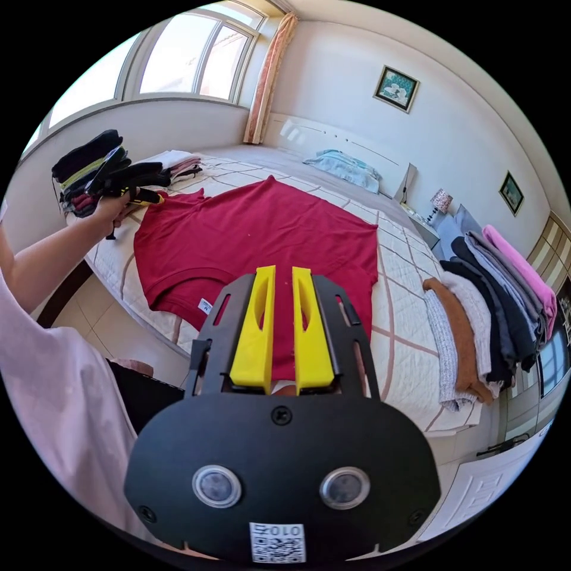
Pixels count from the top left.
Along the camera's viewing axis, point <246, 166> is 87.7 cm out.
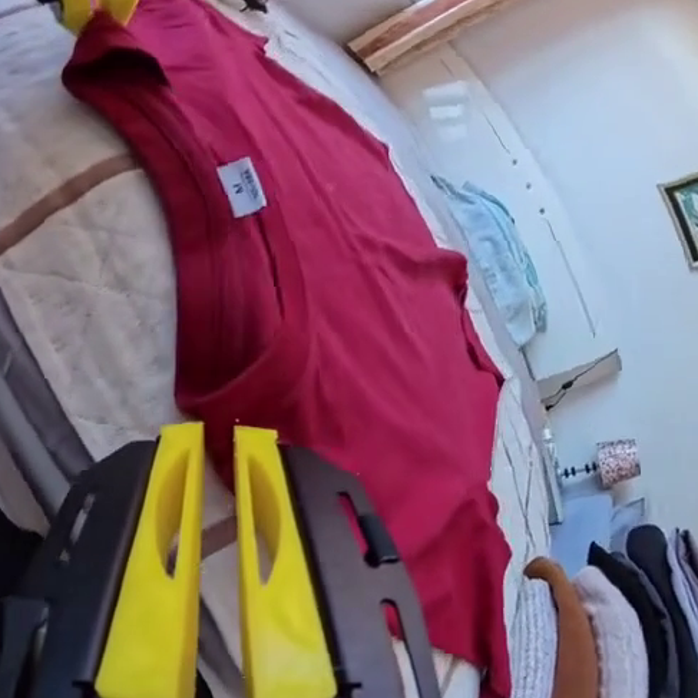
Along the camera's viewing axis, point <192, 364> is 18.9 cm out.
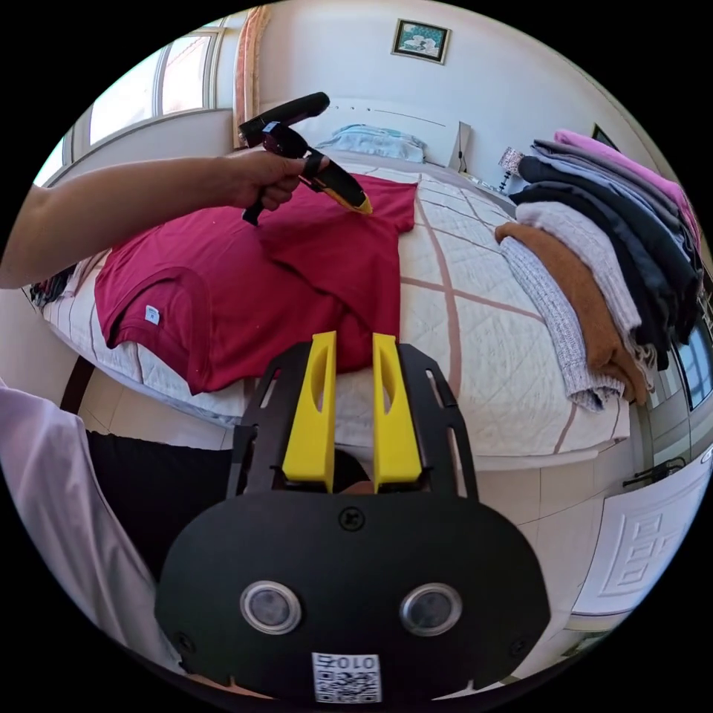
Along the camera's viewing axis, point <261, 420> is 7.3 cm out.
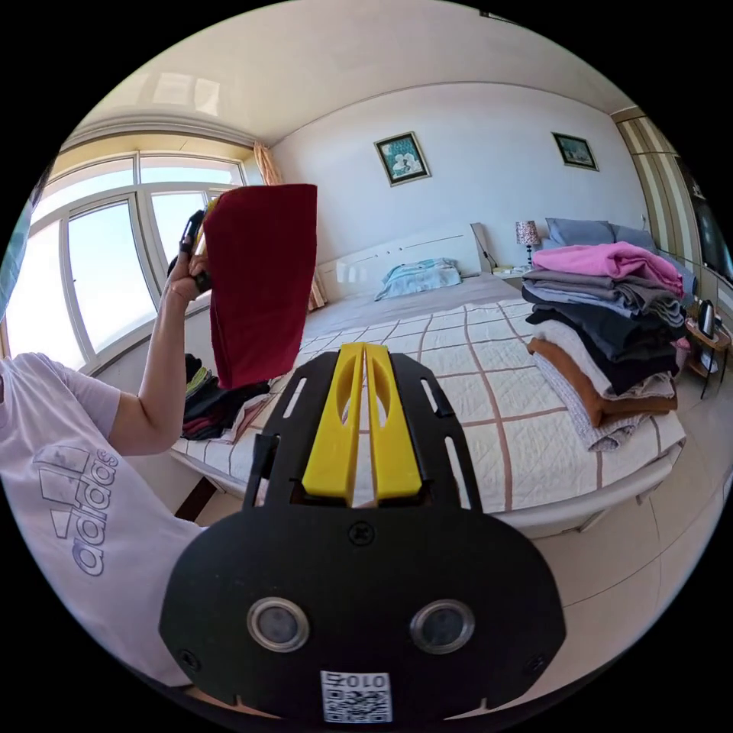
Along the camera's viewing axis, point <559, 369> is 38.4 cm out.
